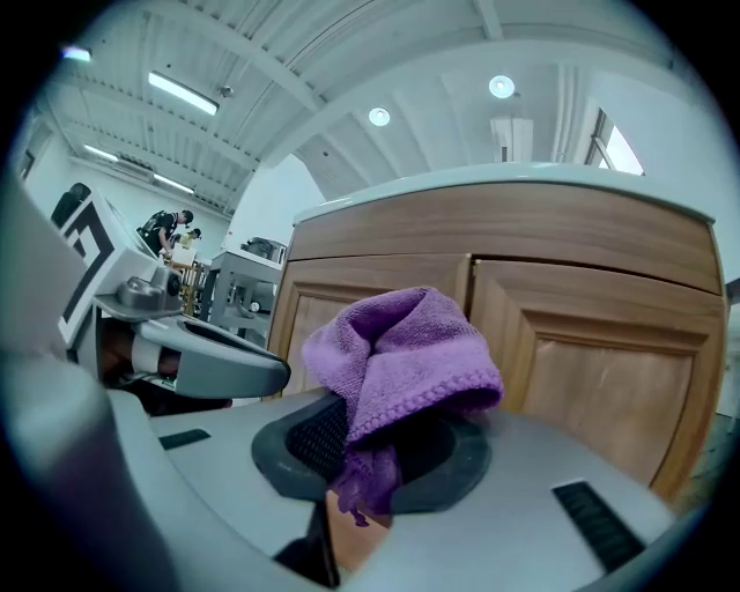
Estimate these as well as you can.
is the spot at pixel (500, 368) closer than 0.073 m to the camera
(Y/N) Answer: N
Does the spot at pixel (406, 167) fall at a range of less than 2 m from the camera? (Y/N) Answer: N
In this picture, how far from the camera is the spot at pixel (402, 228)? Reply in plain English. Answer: Roughly 0.166 m.
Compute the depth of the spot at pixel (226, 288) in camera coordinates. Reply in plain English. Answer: Maybe 0.706 m.
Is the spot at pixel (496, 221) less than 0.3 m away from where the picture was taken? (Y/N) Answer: Y
